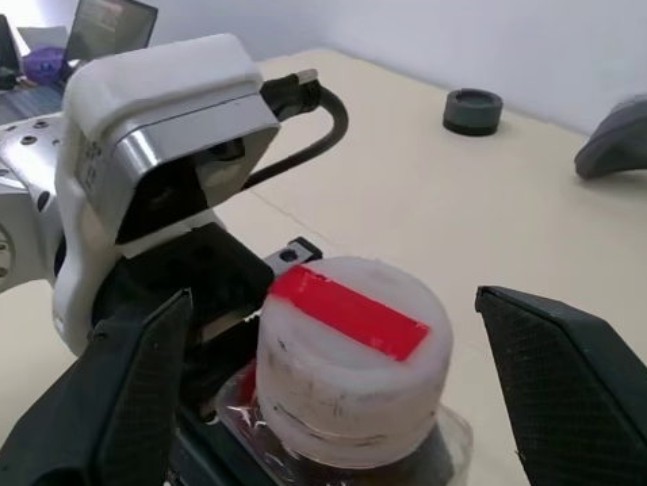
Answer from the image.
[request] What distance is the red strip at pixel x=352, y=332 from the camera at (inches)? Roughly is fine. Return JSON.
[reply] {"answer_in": 4}
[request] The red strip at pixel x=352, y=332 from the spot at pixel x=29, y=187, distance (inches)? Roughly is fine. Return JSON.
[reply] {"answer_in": 6}
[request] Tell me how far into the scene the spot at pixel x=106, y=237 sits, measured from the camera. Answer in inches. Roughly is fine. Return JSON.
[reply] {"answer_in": 6}
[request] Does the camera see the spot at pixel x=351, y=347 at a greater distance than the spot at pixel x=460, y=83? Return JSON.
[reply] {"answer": false}
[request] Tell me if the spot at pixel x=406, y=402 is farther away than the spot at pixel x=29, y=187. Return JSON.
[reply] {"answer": false}
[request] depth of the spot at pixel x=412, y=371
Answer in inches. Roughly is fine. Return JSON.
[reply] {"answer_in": 4}
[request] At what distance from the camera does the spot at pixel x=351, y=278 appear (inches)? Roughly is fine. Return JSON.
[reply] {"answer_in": 4}
